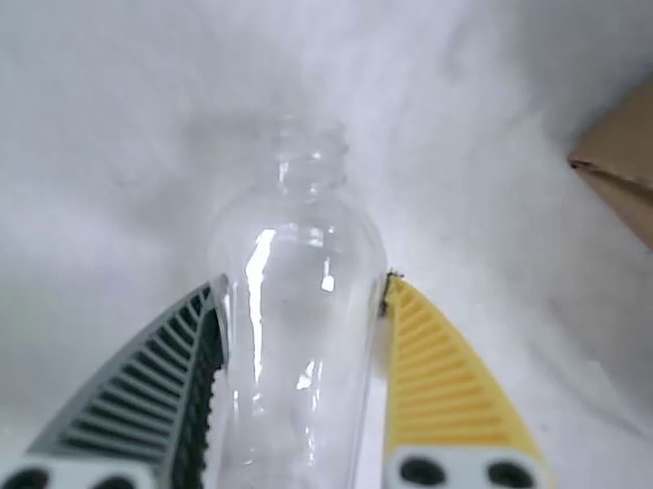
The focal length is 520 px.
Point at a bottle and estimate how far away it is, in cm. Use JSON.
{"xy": [301, 255], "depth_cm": 12.3}
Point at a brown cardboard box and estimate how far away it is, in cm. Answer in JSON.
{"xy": [613, 158], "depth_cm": 11.7}
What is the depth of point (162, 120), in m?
0.13
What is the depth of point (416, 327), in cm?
10.8
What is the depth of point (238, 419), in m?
0.13
